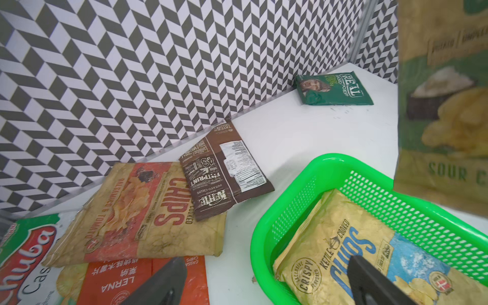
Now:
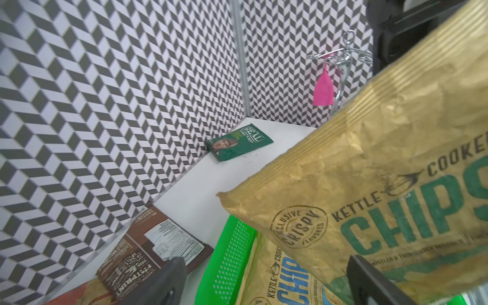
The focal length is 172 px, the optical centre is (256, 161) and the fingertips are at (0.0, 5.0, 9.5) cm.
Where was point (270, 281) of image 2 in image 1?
[326, 251]
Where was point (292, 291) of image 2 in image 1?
[344, 273]
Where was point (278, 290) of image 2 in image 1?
[332, 265]
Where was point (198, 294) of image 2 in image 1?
[258, 226]
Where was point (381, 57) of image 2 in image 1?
out of view
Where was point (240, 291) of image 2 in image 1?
[291, 241]
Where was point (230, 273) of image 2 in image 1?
[287, 220]
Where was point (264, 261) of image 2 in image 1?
[324, 229]
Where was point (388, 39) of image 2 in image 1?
out of view
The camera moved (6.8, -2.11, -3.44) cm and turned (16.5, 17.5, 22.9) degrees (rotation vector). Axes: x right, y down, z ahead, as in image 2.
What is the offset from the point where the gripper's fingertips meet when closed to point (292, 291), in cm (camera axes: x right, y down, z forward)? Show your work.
Match in image 1: (344, 273)
Lens distortion: small
Without the rotation = (344, 273) rotated by (-16.5, -17.5, -22.9) degrees = (344, 294)
Disparity in x = 344 - 292 = 52 px
Pixels from centre = 344 - 256 = 88 px
Depth = (focal length × move right - pixels from centre × move ahead) / disparity = (172 × 6.8 - 88 × (-3.44)) / 52 = (1169.6 - (-302.72)) / 52 = 1472.32 / 52 = 28.3 cm
Right of the camera ≈ 5.8 cm
Down from the camera ≈ 20.1 cm
From the fingertips = (right, down, depth) - fingertips = (5.8, 20.1, 28.3) - (0.0, 5.0, 9.5) = (5.8, 15.1, 18.8) cm
Would closing now pinch that exact spot? no
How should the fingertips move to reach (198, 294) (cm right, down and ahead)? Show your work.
Match in image 1: (258, 226)
Lens distortion: small
Without the rotation = (258, 226) rotated by (-16.5, -17.5, -22.9) degrees = (243, 297)
Disparity in x = 243 - 198 = 45 px
Pixels from centre = 243 - 256 = -13 px
Depth = (focal length × move right - pixels from centre × move ahead) / disparity = (172 × 6.8 - (-13) × (-3.44)) / 45 = (1169.6 - 44.72) / 45 = 1124.88 / 45 = 25.0 cm
Right of the camera ≈ -8.7 cm
Down from the camera ≈ 18.2 cm
From the fingertips = (right, down, depth) - fingertips = (-8.7, 18.2, 25.0) - (0.0, 5.0, 9.5) = (-8.7, 13.2, 15.5) cm
Would closing now pinch that exact spot? no
